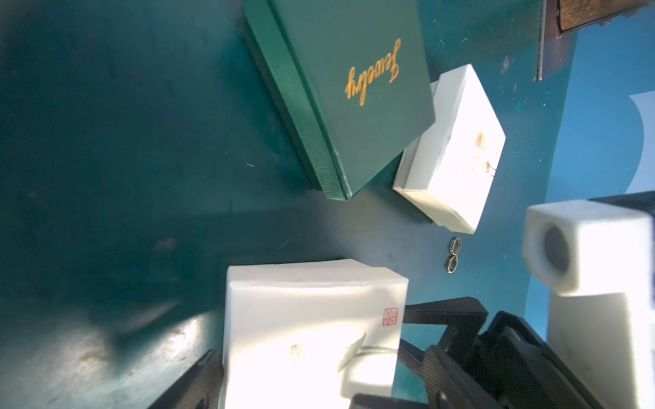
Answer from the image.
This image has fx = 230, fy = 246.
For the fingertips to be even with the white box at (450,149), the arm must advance 0.093m.
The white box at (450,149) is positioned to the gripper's right.
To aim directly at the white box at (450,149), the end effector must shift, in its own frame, up.
